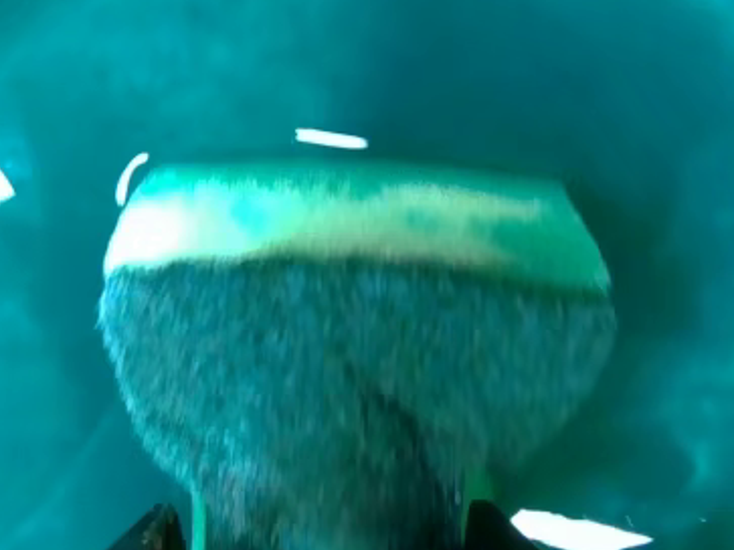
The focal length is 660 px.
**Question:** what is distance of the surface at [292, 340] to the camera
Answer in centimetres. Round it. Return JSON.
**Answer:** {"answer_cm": 7}

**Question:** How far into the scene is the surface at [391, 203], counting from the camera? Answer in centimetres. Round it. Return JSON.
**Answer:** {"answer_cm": 8}

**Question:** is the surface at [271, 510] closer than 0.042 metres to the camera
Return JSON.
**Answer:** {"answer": false}

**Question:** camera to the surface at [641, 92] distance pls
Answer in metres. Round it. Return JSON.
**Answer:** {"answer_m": 0.09}

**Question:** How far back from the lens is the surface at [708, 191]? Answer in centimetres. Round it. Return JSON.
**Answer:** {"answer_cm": 9}

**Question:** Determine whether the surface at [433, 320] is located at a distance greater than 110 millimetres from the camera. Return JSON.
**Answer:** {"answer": false}

